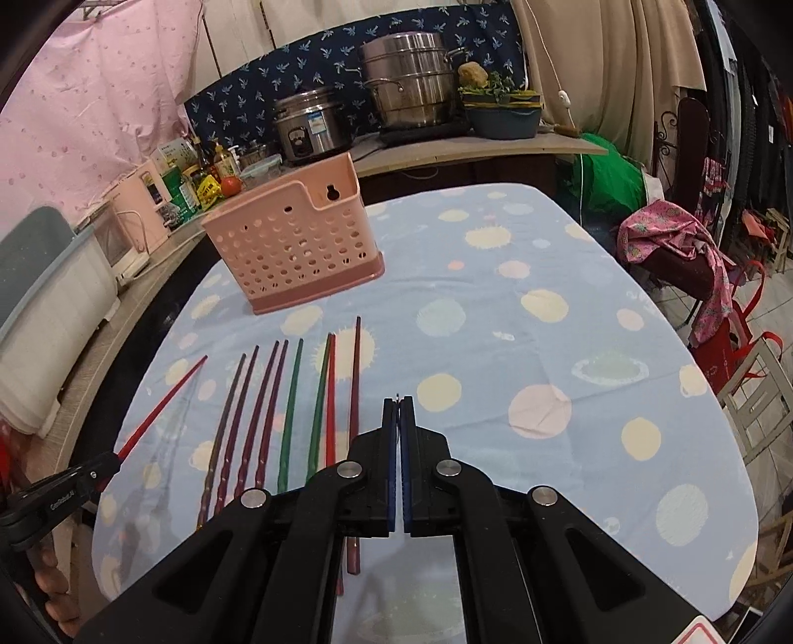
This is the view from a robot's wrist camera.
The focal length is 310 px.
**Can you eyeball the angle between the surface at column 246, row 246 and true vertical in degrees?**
1

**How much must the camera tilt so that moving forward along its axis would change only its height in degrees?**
48

